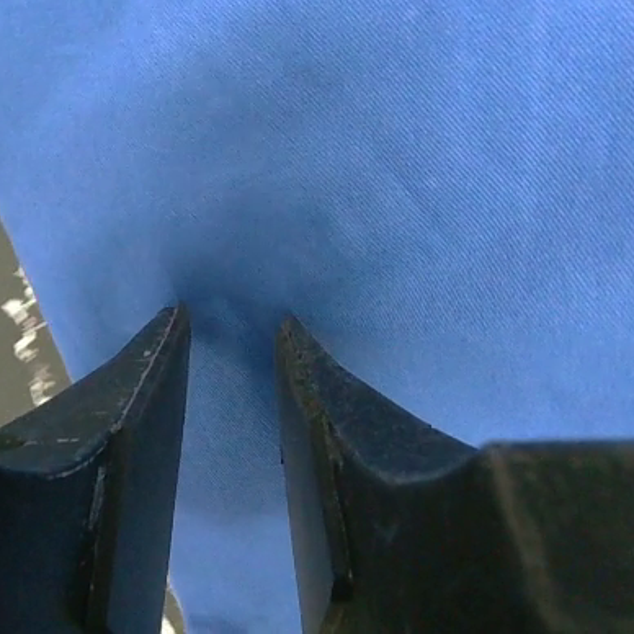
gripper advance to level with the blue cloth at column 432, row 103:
1.9 cm.
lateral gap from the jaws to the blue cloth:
3.9 cm to the right.
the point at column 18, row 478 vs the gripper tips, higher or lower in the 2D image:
Lower.
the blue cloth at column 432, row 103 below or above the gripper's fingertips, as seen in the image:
Above.
